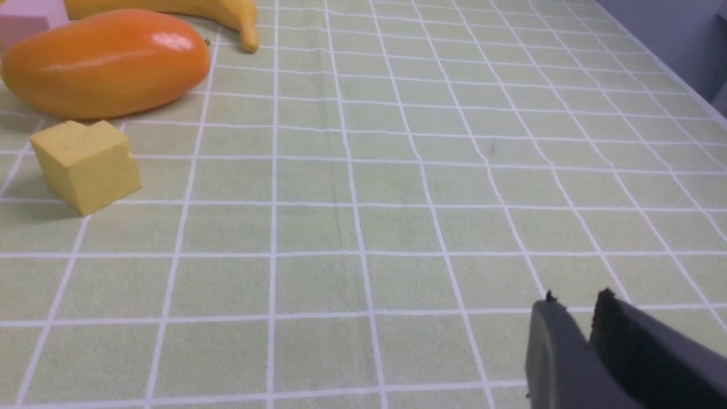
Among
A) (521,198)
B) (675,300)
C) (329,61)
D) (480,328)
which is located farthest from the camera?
(329,61)

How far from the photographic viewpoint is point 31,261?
25.2 cm

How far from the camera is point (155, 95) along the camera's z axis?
1.102 feet

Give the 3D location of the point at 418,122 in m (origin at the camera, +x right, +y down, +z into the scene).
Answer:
(0.033, -0.068, 0.387)

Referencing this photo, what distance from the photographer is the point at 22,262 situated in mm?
251

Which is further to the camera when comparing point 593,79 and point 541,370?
point 593,79

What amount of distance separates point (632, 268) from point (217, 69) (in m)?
0.33

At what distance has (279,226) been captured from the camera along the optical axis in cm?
29.1

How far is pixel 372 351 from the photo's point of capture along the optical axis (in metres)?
0.24

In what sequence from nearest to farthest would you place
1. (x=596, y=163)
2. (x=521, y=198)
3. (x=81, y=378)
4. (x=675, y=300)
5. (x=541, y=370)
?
(x=541, y=370), (x=81, y=378), (x=675, y=300), (x=521, y=198), (x=596, y=163)

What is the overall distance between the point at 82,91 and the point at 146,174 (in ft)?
0.21

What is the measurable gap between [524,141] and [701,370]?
0.32m

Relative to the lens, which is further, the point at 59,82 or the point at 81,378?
the point at 59,82

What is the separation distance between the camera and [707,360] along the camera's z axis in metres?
0.09

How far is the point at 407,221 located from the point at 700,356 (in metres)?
0.22

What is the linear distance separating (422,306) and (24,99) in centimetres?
27.2

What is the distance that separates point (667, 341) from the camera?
9.1 centimetres

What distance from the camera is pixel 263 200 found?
30.4 cm

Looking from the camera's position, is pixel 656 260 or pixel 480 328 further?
pixel 656 260

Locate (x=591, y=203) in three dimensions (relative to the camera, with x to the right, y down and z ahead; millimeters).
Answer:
(144, -7, 343)

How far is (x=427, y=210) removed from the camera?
31.7cm

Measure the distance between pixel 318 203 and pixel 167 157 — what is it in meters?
0.10

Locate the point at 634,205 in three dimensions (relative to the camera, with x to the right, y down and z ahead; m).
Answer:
(0.174, -0.006, 0.347)
